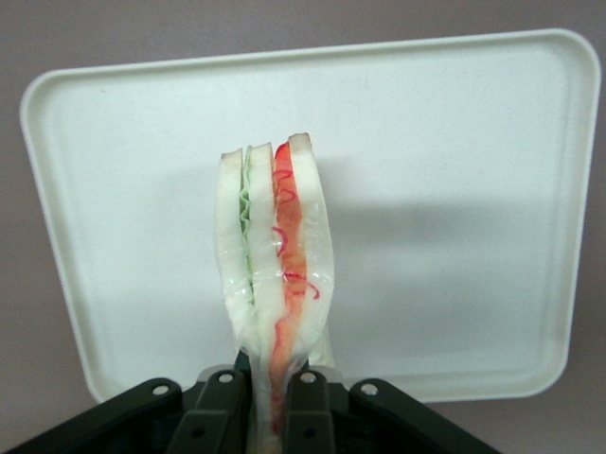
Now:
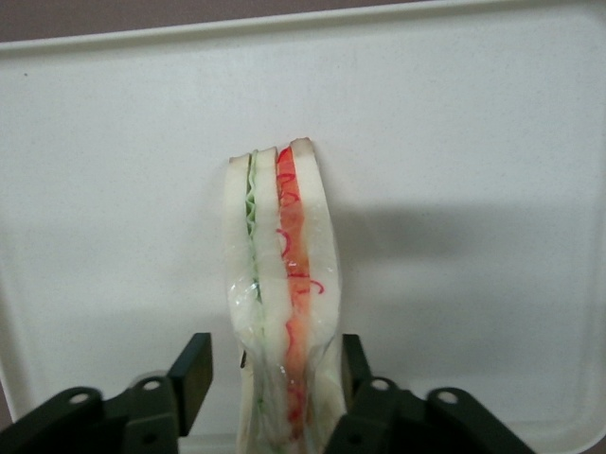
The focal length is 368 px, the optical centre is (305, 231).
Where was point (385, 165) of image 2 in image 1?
[389, 165]
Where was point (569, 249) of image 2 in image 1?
[532, 231]
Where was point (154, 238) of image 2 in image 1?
[203, 222]
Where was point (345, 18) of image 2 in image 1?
[359, 49]
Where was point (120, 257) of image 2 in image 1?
[175, 238]
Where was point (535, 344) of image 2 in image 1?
[505, 307]
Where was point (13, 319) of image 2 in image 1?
[86, 288]
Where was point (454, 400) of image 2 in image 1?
on the gripper
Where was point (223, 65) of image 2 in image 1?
[262, 85]
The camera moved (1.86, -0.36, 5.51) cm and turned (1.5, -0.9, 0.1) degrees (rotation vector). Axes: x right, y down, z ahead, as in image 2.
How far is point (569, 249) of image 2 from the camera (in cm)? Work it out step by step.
Match in image 1: (532, 231)
Lens distortion: small
Corrected for the turn = (532, 231) rotated by (-1.5, 0.9, -0.1) degrees = (540, 240)
Disparity in x = 540 - 569 = -29 px
Pixels from centre = 540 - 305 = 235 px
Depth = (focal length * move right - pixels from centre * move ahead) / disparity = (368 * 1.86 - 235 * 5.51) / (-29) = (684.48 - 1294.85) / (-29) = -610.37 / (-29) = 21.0 cm
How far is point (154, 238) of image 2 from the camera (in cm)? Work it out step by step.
Match in image 1: (203, 222)
Lens distortion: small
Corrected for the turn = (203, 222) rotated by (-1.5, 0.9, -0.1) degrees = (209, 232)
Disparity in x = 209 - 154 = 55 px
Pixels from centre = 209 - 305 = -96 px
Depth = (focal length * move right - pixels from centre * move ahead) / disparity = (368 * 1.86 - (-96) * 5.51) / 55 = (684.48 - (-528.96)) / 55 = 1213.44 / 55 = 22.1 cm
